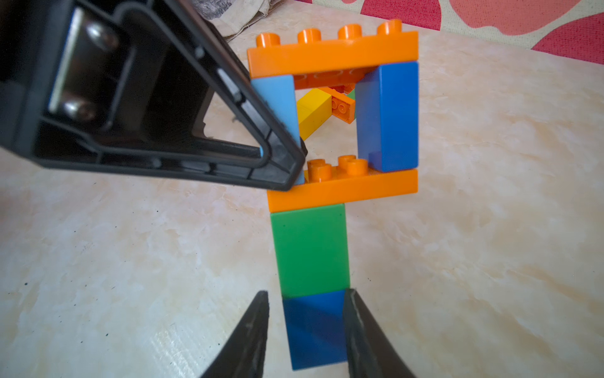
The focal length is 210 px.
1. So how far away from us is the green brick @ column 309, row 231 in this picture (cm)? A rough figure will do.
It's roughly 8cm from the lens.
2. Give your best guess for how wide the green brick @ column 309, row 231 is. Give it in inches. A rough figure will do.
I'd estimate 1in.
